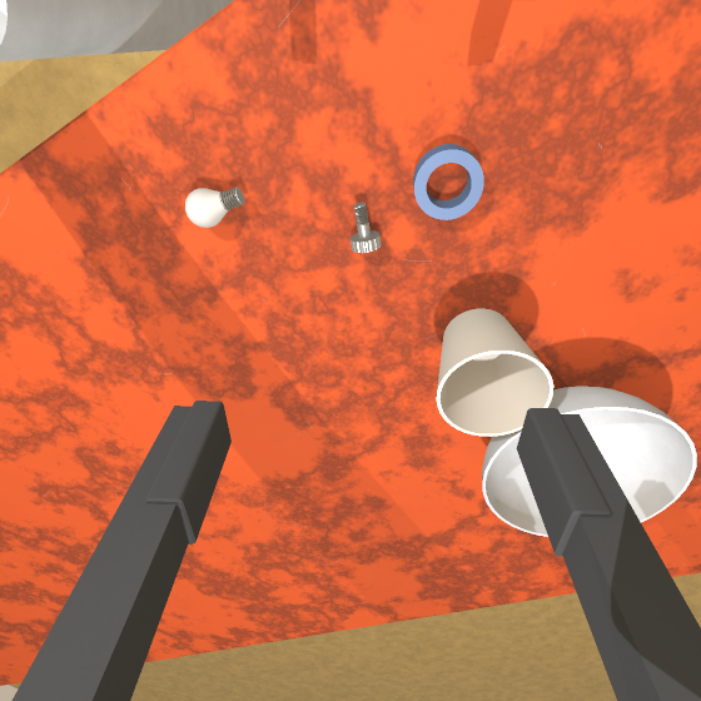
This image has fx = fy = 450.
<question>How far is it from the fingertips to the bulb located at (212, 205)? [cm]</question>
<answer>26.5 centimeters.</answer>
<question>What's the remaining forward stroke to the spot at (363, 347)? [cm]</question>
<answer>26.1 centimeters.</answer>
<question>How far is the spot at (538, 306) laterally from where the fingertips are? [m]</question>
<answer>Right 0.149 meters.</answer>
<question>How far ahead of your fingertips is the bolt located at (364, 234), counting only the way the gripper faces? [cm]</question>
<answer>24.1 centimeters.</answer>
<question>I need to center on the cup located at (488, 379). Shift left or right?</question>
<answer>Right.</answer>
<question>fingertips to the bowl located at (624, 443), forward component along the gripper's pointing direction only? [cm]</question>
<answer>23.6 centimeters.</answer>
